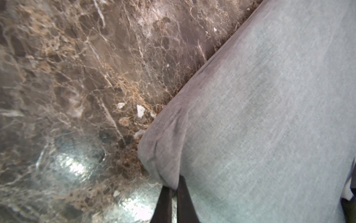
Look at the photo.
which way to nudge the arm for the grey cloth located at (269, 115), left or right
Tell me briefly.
My answer: right.

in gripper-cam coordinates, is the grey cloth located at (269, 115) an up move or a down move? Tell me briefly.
Needs to go up.

